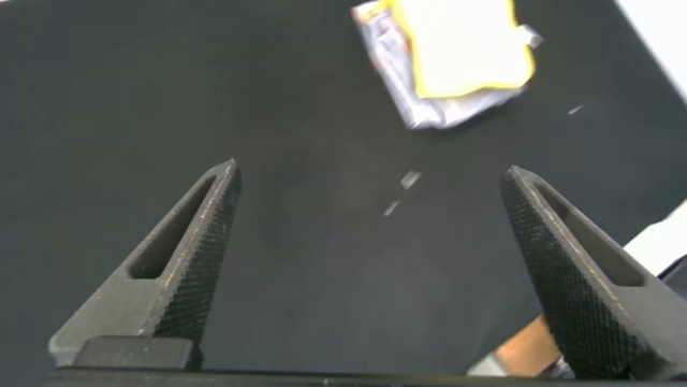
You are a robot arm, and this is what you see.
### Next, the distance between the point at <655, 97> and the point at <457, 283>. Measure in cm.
approx 50.1 cm

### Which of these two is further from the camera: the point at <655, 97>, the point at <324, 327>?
The point at <655, 97> is further away.

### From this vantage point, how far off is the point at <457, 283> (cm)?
Its depth is about 40.8 cm.

